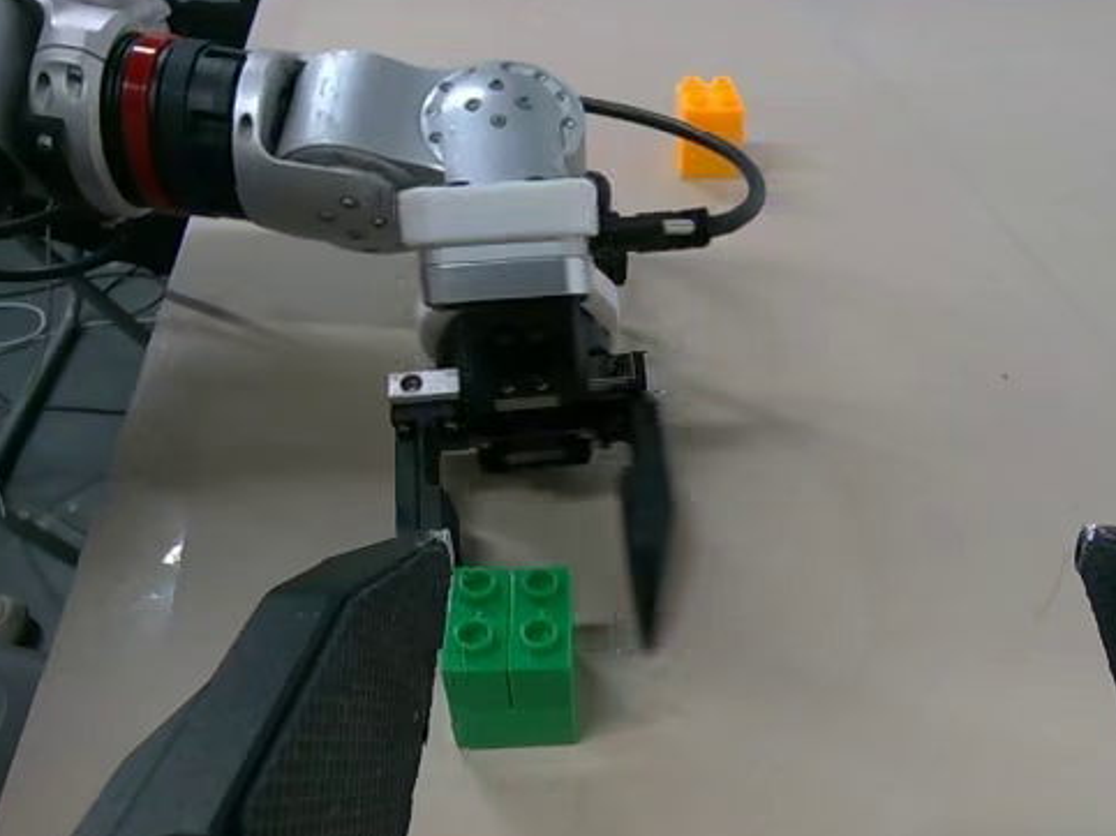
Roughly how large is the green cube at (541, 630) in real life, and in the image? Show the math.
Actual size: about 3.6 cm
Opposite edges: (541, 569), (541, 710)
Apparent size = 710 - 569 = 141 px
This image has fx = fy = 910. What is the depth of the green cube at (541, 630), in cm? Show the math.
Depth = focal length * actual size / apparent size = 910 * 3.6 / 141 = 23.2 cm
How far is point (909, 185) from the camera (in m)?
0.485
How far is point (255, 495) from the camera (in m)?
0.302
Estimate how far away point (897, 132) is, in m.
0.532
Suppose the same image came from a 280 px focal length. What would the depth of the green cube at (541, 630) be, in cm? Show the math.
Depth = focal length * actual size / apparent size = 280 * 3.6 / 141 = 7.1 cm
